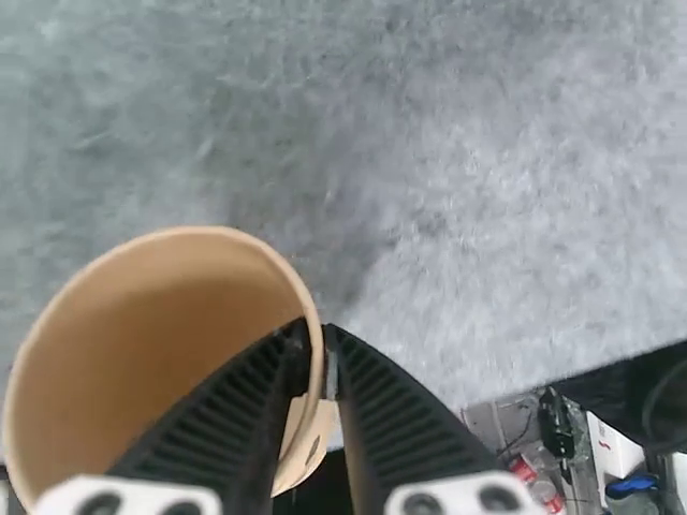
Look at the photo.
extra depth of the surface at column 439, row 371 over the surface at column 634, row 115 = 1.5 inches
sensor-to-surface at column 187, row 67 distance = 6.9 inches
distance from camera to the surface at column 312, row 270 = 8.3 inches
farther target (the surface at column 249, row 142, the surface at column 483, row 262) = the surface at column 483, row 262
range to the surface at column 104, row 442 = 5.7 inches
